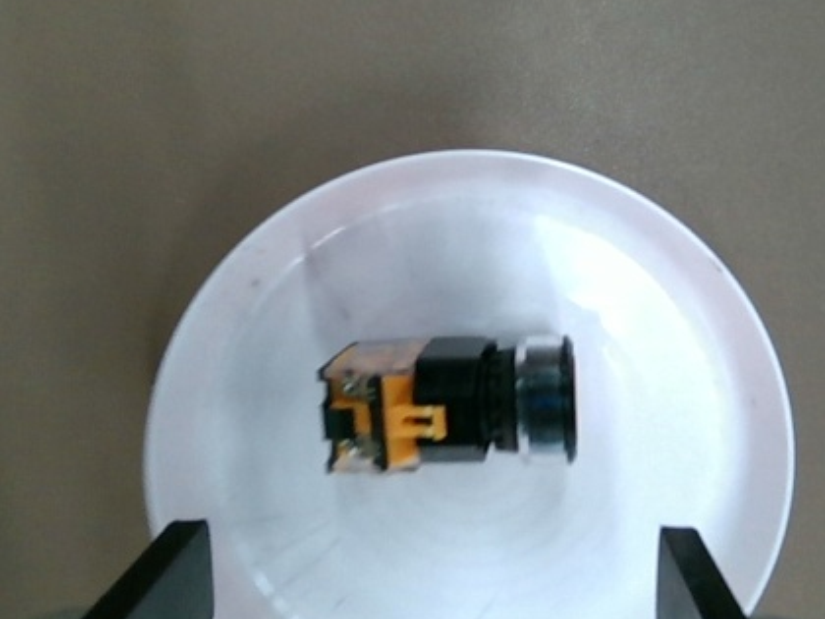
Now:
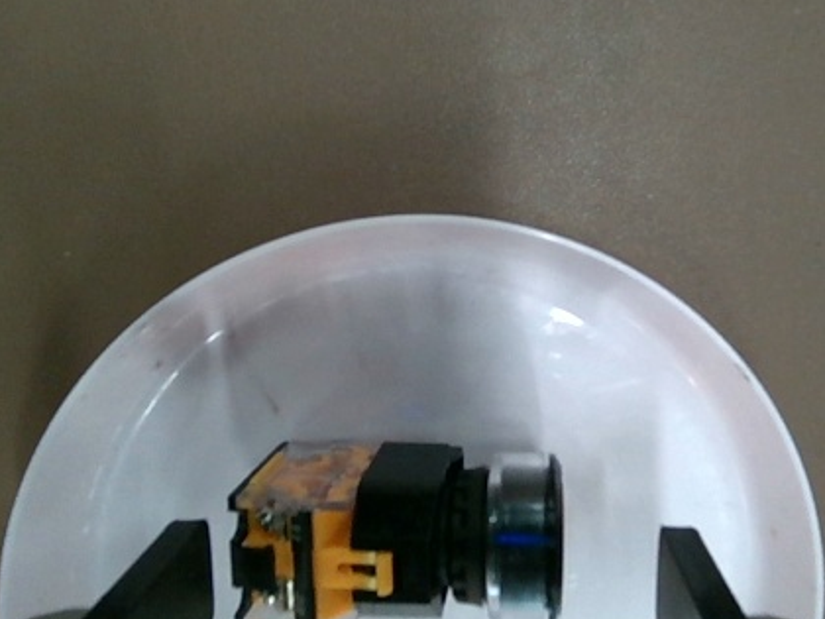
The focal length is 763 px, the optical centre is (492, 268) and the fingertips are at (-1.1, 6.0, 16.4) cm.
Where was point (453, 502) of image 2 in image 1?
[489, 371]
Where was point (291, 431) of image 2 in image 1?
[359, 333]
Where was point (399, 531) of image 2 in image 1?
[449, 391]
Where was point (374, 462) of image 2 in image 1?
[426, 349]
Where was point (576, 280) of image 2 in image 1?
[582, 200]
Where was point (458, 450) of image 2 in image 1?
[492, 340]
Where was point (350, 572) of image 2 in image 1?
[413, 424]
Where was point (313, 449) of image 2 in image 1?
[377, 344]
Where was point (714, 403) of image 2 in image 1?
[699, 300]
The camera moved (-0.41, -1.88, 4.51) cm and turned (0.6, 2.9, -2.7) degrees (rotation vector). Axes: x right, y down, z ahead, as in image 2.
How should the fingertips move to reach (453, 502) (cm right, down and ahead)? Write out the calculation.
Same point in image 1: (489, 371)
Lens distortion: small
With the camera's turn undone = (489, 371) rotated by (-0.6, -2.9, 2.7) degrees = (445, 378)
Disparity in y = 378 - 502 = -124 px
Pixels from centre = 378 - 268 = 110 px
Depth = (focal length * move down - pixels from centre * move ahead) / disparity = (763 * (-1.88) - 110 * 4.51) / (-124) = (-1434.44 - 496.1) / (-124) = -1930.54 / (-124) = 15.6 cm
Right of the camera = (x - centre x) * depth / focal length = (453 - 492) * 15.6 / 763 = -0.8 cm
Down from the camera = (y - centre y) * depth / focal length = (502 - 268) * 15.6 / 763 = 4.8 cm
From the fingertips = (right, down, depth) - fingertips = (-0.8, 4.8, 15.6) - (-1.1, 6.0, 16.4) = (0.3, -1.2, -0.8) cm
Between the fingers? maybe
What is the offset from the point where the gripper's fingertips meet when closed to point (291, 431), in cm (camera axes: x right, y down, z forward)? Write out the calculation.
Same point in image 1: (359, 333)
Lens distortion: small
With the camera's turn undone = (359, 333) rotated by (-0.6, -2.9, 2.7) degrees = (316, 334)
Disparity in y = 334 - 431 = -97 px
Pixels from centre = 334 - 268 = 66 px
Depth = (focal length * move down - pixels from centre * move ahead) / disparity = (763 * (-1.88) - 66 * 4.51) / (-97) = (-1434.44 - 297.66) / (-97) = -1732.1 / (-97) = 17.9 cm
Right of the camera = (x - centre x) * depth / focal length = (291 - 492) * 17.9 / 763 = -4.7 cm
Down from the camera = (y - centre y) * depth / focal length = (431 - 268) * 17.9 / 763 = 3.8 cm
From the fingertips = (right, down, depth) - fingertips = (-4.7, 3.8, 17.9) - (-1.1, 6.0, 16.4) = (-3.6, -2.2, 1.5) cm
Between the fingers? no
